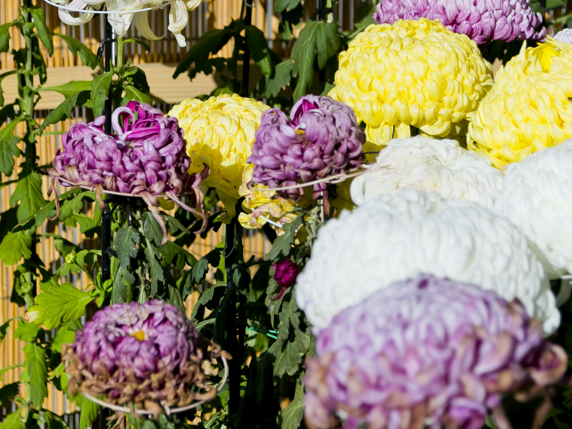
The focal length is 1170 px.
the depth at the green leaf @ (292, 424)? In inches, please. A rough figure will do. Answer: 43
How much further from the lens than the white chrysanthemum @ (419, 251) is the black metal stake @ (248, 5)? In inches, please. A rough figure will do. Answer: 34
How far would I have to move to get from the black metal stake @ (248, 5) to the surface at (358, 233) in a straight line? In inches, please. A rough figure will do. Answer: 35
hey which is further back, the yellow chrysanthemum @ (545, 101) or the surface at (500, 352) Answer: yellow chrysanthemum @ (545, 101)
